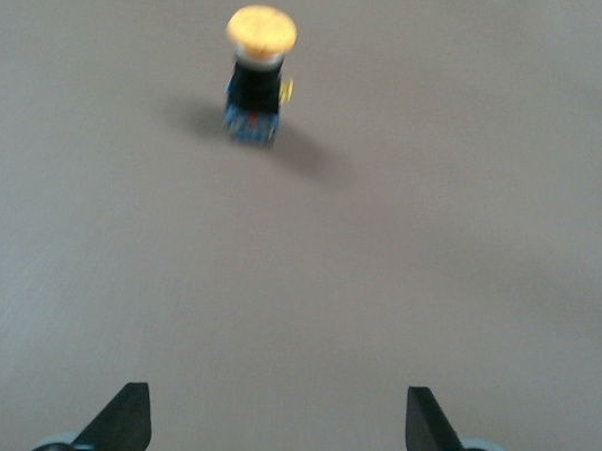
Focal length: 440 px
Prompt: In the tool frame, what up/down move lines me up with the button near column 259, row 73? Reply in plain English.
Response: Move 6.1 inches up.

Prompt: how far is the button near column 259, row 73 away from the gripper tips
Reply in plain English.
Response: About 7.5 inches from the button near column 259, row 73.

